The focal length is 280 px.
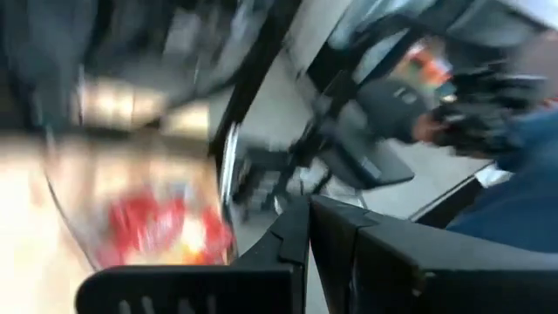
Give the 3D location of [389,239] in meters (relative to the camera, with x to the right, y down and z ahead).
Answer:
(0.022, 0.016, 0.056)

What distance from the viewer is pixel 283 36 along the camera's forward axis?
1.620 feet

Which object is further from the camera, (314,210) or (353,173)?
(353,173)

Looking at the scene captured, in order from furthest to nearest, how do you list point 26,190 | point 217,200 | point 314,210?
point 217,200
point 26,190
point 314,210

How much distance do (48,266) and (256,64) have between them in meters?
0.441

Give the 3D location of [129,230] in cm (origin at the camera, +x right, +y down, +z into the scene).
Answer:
(-24.4, 11.4, 45.0)

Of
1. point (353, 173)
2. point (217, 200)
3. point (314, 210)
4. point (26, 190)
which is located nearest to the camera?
point (314, 210)

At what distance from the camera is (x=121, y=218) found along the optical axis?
0.456 meters

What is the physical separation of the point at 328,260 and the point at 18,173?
0.539 meters

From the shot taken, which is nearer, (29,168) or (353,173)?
(29,168)

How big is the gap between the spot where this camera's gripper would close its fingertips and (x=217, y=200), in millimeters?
498

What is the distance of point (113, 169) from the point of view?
1.654ft

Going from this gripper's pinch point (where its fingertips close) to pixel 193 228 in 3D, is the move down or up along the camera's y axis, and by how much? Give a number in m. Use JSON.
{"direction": "down", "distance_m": 0.107}

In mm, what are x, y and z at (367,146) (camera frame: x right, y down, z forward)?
(410, -65, 1343)

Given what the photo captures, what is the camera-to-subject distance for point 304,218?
0.267 feet

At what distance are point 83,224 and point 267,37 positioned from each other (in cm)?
42.1

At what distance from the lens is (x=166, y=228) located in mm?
487

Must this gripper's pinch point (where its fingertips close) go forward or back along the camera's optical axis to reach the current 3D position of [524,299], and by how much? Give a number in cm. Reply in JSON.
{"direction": "back", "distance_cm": 7.3}

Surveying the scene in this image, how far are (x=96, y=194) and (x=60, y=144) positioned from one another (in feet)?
0.376

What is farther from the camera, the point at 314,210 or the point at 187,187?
the point at 187,187

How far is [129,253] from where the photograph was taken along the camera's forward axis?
16.83 inches

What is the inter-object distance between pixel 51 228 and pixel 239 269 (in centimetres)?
49.2

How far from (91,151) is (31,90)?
0.129 metres

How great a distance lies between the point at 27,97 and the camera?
1.519ft

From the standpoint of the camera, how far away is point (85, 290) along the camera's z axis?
38 mm

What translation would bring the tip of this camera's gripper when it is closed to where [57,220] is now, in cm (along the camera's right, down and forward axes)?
(-33.8, 6.9, 29.9)

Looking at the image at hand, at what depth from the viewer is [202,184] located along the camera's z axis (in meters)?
0.587
